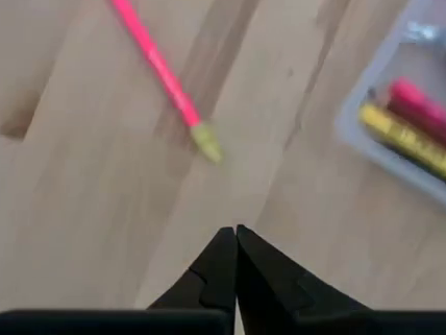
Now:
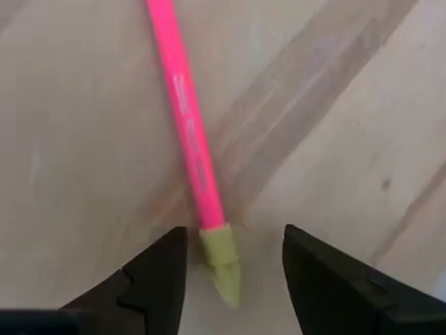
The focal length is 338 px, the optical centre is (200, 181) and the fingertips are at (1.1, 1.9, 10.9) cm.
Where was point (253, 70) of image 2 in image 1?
[191, 38]
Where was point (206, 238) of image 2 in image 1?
[192, 133]
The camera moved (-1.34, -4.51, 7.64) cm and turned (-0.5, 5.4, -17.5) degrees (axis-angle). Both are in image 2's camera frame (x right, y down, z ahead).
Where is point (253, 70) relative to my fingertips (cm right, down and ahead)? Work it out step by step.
In image 1: (191, 38)
Lens distortion: small
Corrected for the turn = (191, 38) rotated by (0.5, -5.4, 17.5) degrees = (204, 34)
Parallax in x = 204 - 253 = -49 px
Pixels from centre = 204 - 200 = 4 px
Depth = (focal length * move right - pixels from centre * move ahead) / parallax = (338 * (-1.34) - 4 * 7.64) / (-49) = (-452.92 - 30.56) / (-49) = -483.48 / (-49) = 9.9 cm
Right of the camera = (x - centre x) * depth / focal length = (253 - 200) * 9.9 / 338 = 1.6 cm
Down from the camera = (y - centre y) * depth / focal length = (70 - 181) * 9.9 / 338 = -3.3 cm
From the fingertips = (right, down, depth) - fingertips = (1.6, -3.3, 9.9) - (1.1, 1.9, 10.9) = (0.5, -5.2, -1.0) cm
Between the fingers? no
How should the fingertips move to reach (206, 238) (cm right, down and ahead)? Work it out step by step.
In image 1: (192, 133)
Lens distortion: small
Corrected for the turn = (192, 133) rotated by (0.5, -5.4, 17.5) degrees = (176, 125)
Parallax in y = 125 - 238 = -113 px
Pixels from centre = 125 - 181 = -56 px
Depth = (focal length * move down - pixels from centre * move ahead) / parallax = (338 * (-4.51) - (-56) * 7.64) / (-113) = (-1524.38 - (-427.84)) / (-113) = -1096.54 / (-113) = 9.7 cm
Right of the camera = (x - centre x) * depth / focal length = (206 - 200) * 9.7 / 338 = 0.2 cm
Down from the camera = (y - centre y) * depth / focal length = (238 - 181) * 9.7 / 338 = 1.6 cm
From the fingertips = (right, down, depth) - fingertips = (0.2, 1.6, 9.7) - (1.1, 1.9, 10.9) = (-0.9, -0.3, -1.2) cm
Between the fingers? yes
